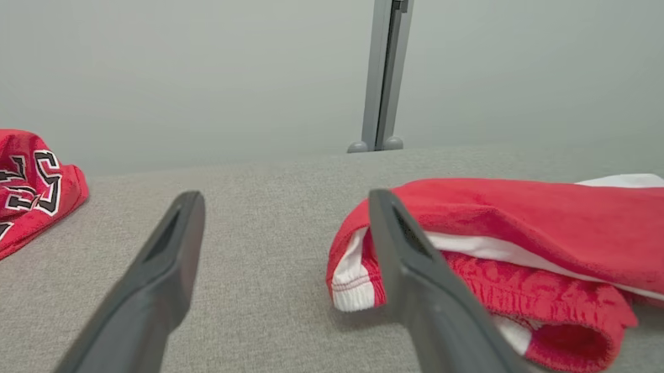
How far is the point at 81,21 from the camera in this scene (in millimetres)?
533

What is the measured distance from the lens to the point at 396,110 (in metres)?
0.758

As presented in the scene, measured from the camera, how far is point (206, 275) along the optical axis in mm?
277

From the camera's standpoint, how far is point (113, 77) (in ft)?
1.920

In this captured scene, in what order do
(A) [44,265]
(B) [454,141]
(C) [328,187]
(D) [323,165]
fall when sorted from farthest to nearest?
(B) [454,141] → (D) [323,165] → (C) [328,187] → (A) [44,265]

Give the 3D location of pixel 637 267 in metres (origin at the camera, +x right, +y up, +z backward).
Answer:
(0.163, -0.043, -0.236)

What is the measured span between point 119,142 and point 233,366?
21.11 inches

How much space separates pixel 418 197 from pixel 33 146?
0.315 m

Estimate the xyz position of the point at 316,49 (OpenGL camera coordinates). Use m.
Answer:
(-0.024, 0.217, -0.642)

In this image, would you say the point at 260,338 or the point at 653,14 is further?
the point at 653,14

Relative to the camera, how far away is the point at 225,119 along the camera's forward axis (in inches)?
26.29

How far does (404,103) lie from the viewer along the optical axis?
0.753m

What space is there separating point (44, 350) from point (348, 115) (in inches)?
22.69

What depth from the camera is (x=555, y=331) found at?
231 mm

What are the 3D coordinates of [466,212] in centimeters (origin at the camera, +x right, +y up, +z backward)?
(7.2, -1.3, -23.1)

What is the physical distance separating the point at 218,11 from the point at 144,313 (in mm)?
592

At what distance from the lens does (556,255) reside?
23.4cm

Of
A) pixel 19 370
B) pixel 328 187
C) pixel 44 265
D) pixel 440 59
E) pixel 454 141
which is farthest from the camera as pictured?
pixel 454 141

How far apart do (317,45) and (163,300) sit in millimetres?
617

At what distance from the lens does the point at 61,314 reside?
24.3 centimetres

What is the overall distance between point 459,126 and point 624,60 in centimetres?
33.5

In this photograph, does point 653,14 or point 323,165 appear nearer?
point 323,165

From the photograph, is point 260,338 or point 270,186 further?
point 270,186
